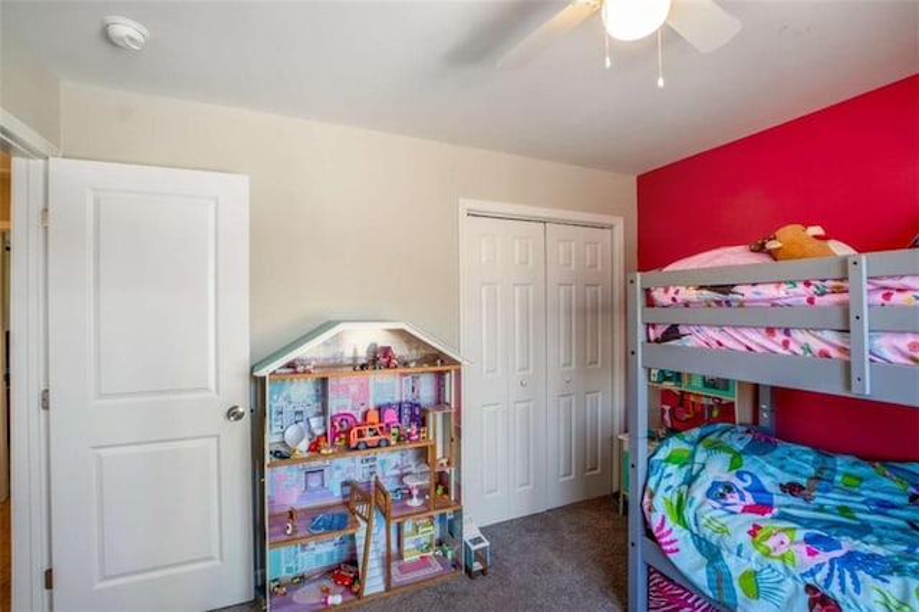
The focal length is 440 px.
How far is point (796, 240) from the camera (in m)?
1.557
